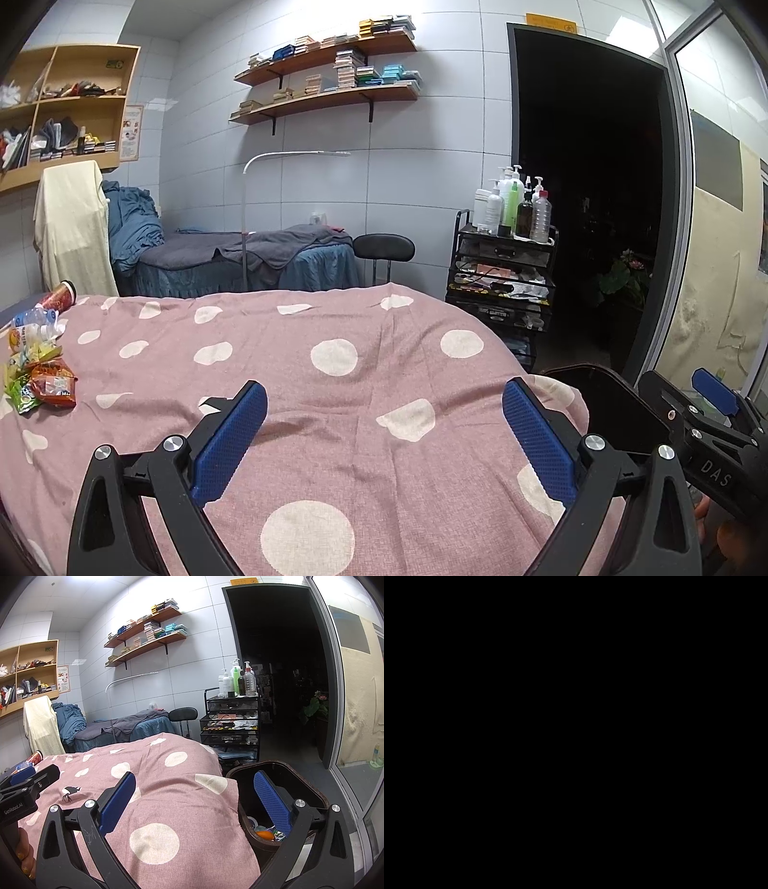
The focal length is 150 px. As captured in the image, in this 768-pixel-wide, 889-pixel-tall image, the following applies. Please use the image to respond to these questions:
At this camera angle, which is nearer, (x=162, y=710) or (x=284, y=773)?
(x=284, y=773)

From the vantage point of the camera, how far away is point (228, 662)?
1.246m

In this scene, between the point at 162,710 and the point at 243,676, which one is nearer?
the point at 243,676

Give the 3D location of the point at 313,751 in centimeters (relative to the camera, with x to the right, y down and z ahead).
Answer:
(167.9, 27.7, 158.8)

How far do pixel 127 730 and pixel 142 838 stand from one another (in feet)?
3.372

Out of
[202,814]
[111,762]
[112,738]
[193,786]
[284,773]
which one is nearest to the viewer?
[202,814]

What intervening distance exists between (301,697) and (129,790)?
344.9 centimetres

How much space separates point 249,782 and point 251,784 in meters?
0.011

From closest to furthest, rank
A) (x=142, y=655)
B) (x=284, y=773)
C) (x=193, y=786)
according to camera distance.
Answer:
1. (x=193, y=786)
2. (x=284, y=773)
3. (x=142, y=655)

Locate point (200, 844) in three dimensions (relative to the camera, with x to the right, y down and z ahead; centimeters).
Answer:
(0.7, 14.9, 15.4)

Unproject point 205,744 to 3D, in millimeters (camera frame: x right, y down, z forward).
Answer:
(62, 74, 866)

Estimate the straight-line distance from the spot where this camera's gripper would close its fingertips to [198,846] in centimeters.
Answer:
11.5

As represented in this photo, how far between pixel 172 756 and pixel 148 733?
32.26 inches

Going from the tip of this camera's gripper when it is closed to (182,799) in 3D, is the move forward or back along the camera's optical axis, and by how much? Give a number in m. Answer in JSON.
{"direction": "forward", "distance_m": 0.117}

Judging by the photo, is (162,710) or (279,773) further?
(162,710)

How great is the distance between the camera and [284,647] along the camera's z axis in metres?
2.245

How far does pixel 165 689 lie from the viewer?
159.5 centimetres

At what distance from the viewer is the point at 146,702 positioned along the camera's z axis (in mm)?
1750

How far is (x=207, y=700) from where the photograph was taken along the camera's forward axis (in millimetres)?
933

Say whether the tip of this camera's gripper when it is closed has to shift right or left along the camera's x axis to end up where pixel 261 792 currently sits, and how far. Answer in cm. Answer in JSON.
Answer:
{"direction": "right", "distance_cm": 4.9}

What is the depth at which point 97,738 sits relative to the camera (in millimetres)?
1195

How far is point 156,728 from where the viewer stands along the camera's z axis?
1290mm

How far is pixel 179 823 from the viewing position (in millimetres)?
189

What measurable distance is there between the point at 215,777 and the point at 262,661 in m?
3.106

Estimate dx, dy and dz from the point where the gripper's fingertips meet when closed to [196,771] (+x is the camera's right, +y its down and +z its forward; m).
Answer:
(0.004, 0.060, 0.218)

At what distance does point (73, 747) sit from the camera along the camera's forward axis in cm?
154.2

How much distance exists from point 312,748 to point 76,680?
4.545 m
